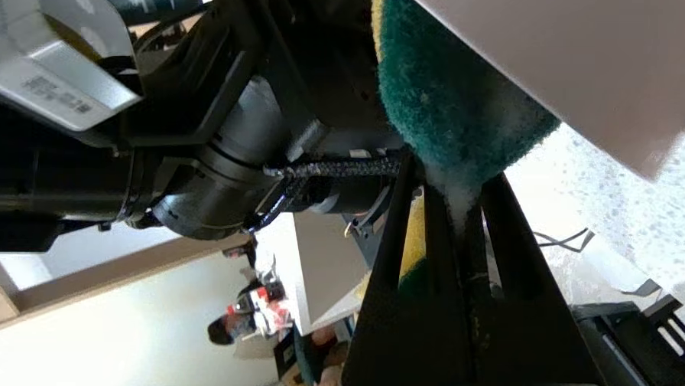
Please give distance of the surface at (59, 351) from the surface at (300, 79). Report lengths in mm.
4249mm
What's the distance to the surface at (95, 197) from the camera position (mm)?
222mm
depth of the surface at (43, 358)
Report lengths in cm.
374cm
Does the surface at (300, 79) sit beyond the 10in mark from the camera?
No
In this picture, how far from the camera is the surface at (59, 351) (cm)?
376cm
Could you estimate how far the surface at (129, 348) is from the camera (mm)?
3983mm
